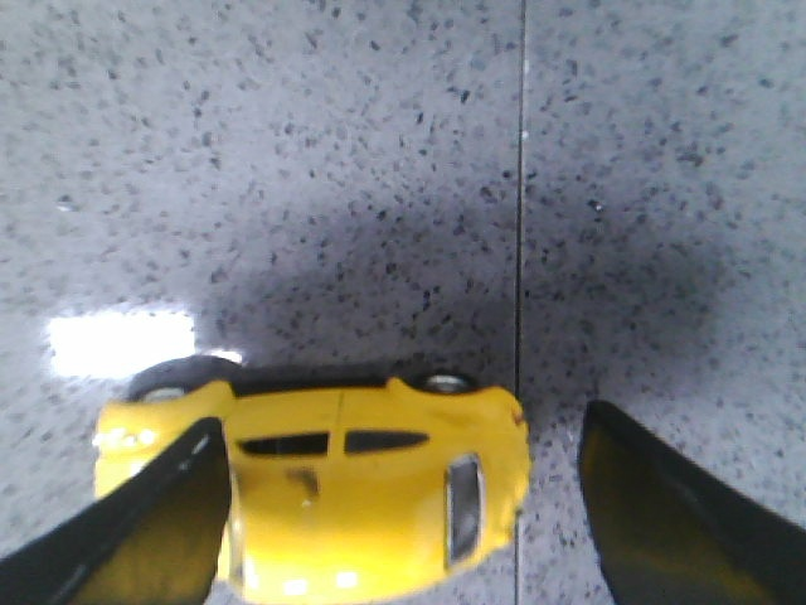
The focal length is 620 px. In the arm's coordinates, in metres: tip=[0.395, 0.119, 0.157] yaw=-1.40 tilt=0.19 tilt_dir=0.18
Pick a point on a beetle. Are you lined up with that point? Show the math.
Beetle: pixel (367, 498)
Where the gripper would land: (414, 430)
Gap right in the picture ≈ -0.009 m
Gap up in the picture ≈ -0.009 m
Picture right, in the arm's axes = (cos(yaw), sin(yaw)) = (cos(-1.40), sin(-1.40)) = (0.170, -0.985)
Picture up, in the arm's axes = (-sin(yaw), cos(yaw)) = (0.985, 0.170)
Move = gap right · picture right + gap up · picture up = -0.009 · (0.170, -0.985) + (-0.009) · (0.985, 0.170) = (-0.010, 0.007) m
Goal = tip + move = (0.395, 0.119) + (-0.010, 0.007) = (0.385, 0.126) m
Length of the move = √((-0.010)² + 0.007²) = 0.012 m
Lined up (within 0.02 m)? 0.012 < 0.02, so yes
